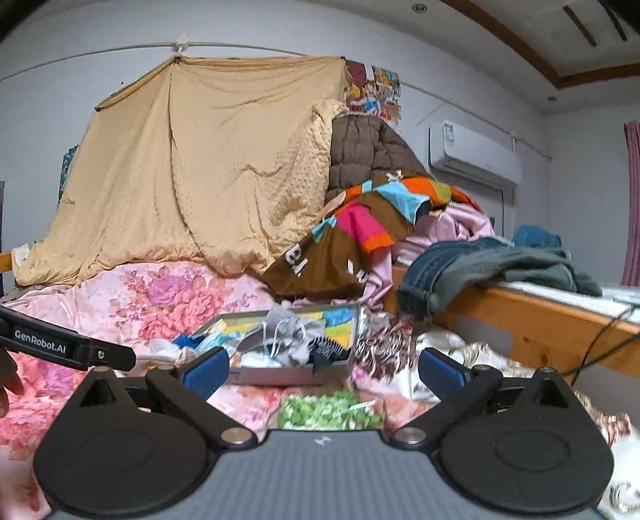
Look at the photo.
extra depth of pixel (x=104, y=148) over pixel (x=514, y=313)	59.5 cm
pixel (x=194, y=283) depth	80.9 cm
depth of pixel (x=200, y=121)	108.9 cm
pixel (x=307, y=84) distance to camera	126.1 cm
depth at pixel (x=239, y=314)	69.4 cm
